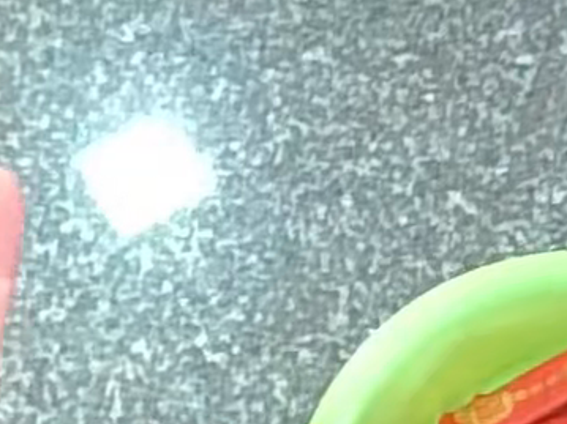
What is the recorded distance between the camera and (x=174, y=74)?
0.82 meters

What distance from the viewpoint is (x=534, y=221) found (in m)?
0.75

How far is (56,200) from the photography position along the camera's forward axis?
77.4 centimetres

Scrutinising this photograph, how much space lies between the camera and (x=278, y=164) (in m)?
0.78

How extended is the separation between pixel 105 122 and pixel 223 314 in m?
0.17

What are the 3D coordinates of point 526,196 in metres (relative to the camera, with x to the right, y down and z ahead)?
(0.165, -0.010, 0.760)

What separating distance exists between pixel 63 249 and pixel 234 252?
115 mm

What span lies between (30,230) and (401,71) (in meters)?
0.28

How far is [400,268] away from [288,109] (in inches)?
5.70

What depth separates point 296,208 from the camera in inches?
30.22

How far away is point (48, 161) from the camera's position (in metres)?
0.79

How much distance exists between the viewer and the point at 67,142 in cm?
79.7

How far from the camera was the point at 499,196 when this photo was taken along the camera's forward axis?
0.76 metres

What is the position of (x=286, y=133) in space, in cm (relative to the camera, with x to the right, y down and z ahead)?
(0.3, -5.4, 79.4)

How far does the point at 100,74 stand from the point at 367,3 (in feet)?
0.66

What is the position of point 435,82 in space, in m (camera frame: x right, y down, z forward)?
(0.108, -0.091, 0.804)

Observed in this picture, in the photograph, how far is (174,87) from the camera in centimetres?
81.5

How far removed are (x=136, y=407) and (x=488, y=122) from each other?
0.31 meters
